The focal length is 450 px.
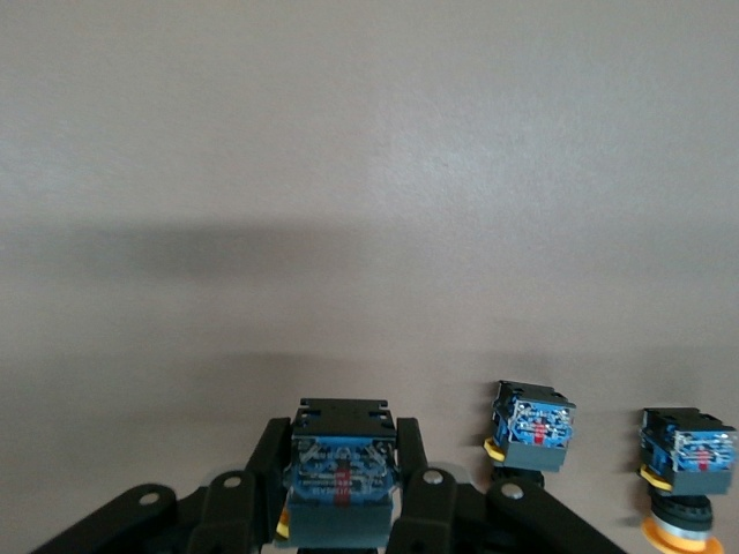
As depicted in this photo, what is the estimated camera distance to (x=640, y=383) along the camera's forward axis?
0.835ft

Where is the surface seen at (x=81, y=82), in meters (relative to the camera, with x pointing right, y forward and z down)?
(-0.142, 0.217, -0.096)

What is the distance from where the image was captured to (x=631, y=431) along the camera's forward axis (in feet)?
0.852

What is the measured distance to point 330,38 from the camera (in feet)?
0.712

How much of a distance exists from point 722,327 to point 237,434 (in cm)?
28.1

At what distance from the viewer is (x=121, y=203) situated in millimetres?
227

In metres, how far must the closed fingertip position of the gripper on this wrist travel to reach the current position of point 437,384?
0.098

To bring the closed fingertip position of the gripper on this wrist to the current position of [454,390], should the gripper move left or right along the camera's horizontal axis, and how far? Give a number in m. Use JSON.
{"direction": "right", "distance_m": 0.057}

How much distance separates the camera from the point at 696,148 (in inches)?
9.15

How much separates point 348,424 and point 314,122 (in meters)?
0.149

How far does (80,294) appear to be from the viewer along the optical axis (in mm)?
234

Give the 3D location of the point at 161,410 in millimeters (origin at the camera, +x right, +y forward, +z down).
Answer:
(-117, 247, 73)

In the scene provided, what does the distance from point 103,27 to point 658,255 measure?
30.7 cm

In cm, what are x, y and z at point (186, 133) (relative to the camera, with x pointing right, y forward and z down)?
(-9.3, 22.2, -7.3)

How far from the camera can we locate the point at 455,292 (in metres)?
0.241

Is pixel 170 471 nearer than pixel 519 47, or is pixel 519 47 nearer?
pixel 519 47

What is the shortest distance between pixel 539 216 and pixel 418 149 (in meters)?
0.073

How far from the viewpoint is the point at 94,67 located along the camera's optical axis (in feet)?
0.707

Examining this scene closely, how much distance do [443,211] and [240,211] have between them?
0.105 m

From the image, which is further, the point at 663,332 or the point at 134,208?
the point at 663,332

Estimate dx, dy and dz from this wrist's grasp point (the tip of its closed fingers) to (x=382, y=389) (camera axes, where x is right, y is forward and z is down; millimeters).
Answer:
(17, 85, 2)

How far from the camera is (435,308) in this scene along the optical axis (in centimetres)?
24.2

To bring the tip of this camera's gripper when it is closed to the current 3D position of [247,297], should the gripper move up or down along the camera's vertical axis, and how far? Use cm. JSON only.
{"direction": "up", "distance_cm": 5.0}

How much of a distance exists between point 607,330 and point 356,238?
0.490 feet
